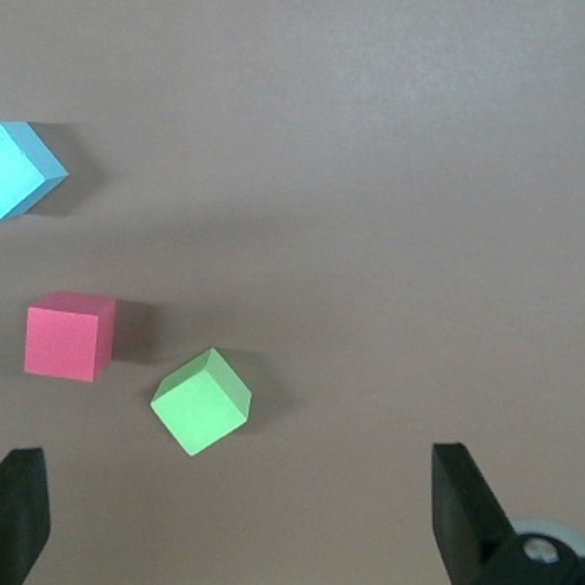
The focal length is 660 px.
Suppose the red cube at <68, 335> stays put and the green cube at <200, 401> is blown toward it. Would the green cube at <200, 401> drift to the right in the photo?
a. no
b. yes
a
Ignoring the half of the frame that the green cube at <200, 401> is in, which half remains to look at, left or right?
a. right
b. left
a
For a loop over y counting up from 0 in top-left-origin pixel coordinates, which is reached first, the light blue cube at <7, 171> or the green cube at <200, 401>?
a. the green cube
b. the light blue cube
b
From the wrist camera's view, if the gripper slides right, is it moving toward or away from the red cube at <68, 335>?
a. away from
b. toward
a
